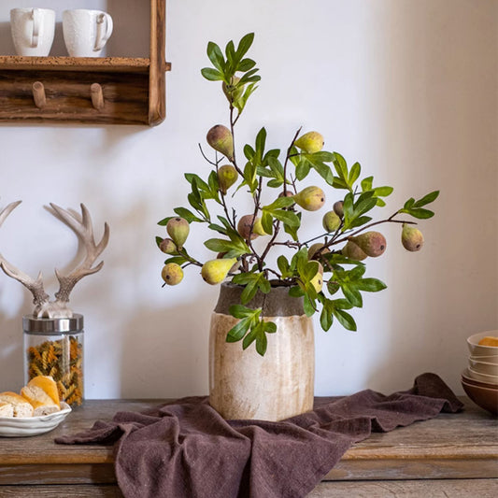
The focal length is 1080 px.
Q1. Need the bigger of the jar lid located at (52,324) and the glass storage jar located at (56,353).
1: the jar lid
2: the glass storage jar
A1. 2

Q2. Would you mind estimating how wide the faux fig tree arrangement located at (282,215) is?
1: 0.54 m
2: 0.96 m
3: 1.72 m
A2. 1

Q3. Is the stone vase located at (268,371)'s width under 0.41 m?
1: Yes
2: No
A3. 1

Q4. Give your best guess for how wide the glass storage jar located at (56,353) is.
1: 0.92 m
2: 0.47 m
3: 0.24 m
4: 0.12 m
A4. 4

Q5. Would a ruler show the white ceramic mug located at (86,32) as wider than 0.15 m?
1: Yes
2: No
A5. 2

